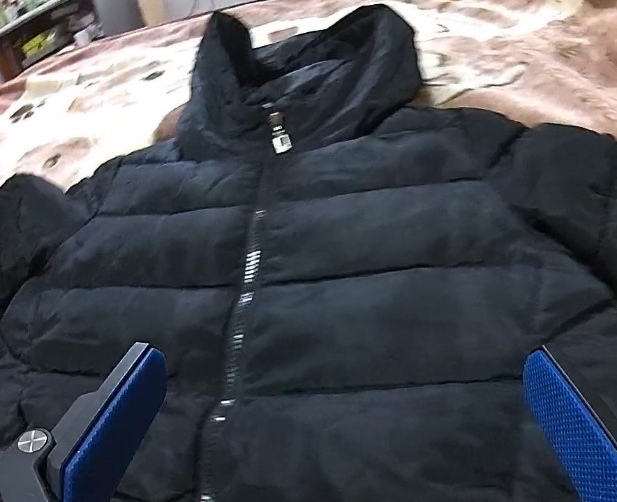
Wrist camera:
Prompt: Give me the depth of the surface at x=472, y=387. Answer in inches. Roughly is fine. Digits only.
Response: 8

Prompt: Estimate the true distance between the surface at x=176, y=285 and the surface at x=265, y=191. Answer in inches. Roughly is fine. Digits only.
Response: 4

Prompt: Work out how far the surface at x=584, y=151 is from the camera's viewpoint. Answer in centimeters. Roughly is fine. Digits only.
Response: 29

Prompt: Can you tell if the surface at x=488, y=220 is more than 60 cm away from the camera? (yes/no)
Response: No

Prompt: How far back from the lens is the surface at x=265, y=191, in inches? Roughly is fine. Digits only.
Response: 14

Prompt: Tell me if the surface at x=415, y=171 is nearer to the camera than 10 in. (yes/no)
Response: No

